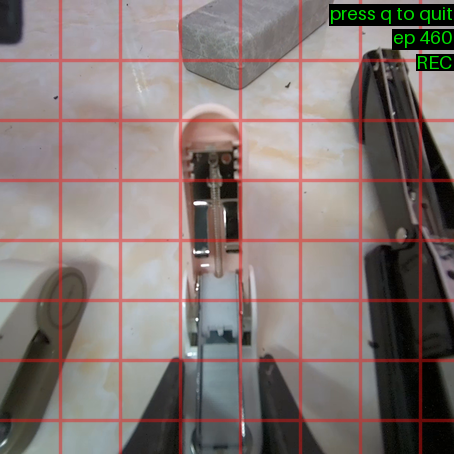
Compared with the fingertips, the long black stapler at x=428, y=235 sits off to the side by 0.08 m to the right.
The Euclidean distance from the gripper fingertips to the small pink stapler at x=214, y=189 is 0.06 m.
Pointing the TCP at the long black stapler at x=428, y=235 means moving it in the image up.
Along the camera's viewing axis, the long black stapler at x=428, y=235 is 0.10 m out.
